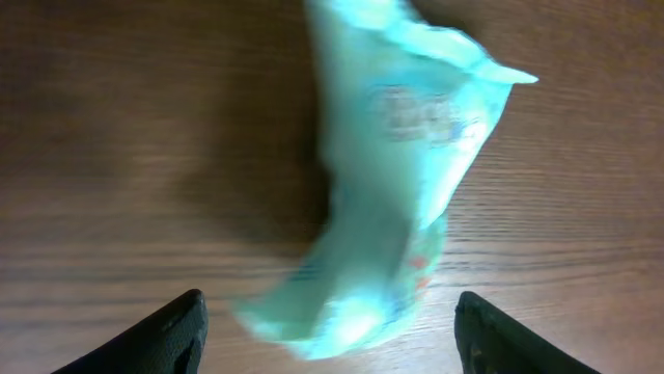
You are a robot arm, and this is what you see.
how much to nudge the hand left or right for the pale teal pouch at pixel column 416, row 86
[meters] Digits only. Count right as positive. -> 0.026
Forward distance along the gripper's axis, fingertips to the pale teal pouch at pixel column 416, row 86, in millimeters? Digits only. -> 33
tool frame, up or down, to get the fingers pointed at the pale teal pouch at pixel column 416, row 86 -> up
